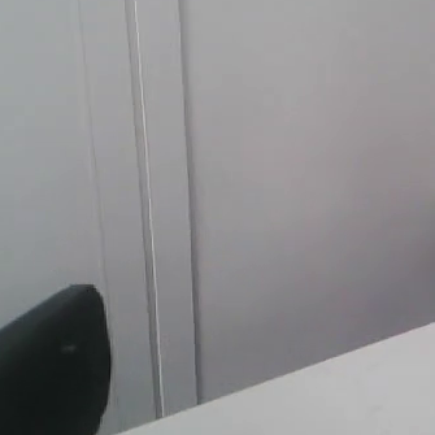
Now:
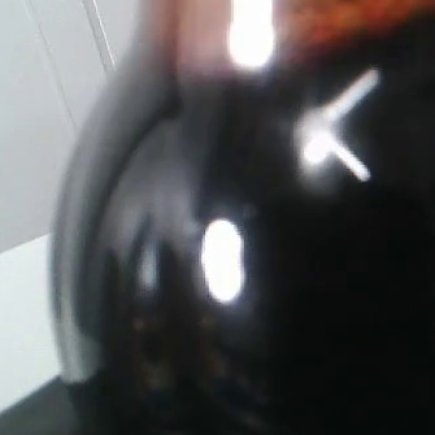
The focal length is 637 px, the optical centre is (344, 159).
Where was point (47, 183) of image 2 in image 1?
hidden
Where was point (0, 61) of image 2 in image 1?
[62, 229]
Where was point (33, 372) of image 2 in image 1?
out of view
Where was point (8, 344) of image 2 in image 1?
out of view
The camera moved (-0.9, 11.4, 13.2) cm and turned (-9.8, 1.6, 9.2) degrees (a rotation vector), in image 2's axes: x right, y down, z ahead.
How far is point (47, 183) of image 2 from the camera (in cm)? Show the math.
Match in image 1: hidden, so can't triangulate
Estimated depth ≈ 78.7 cm
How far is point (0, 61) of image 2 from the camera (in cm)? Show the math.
Match in image 1: (62, 229)
Lens distortion: too large to triangulate
Estimated depth ≈ 70.6 cm
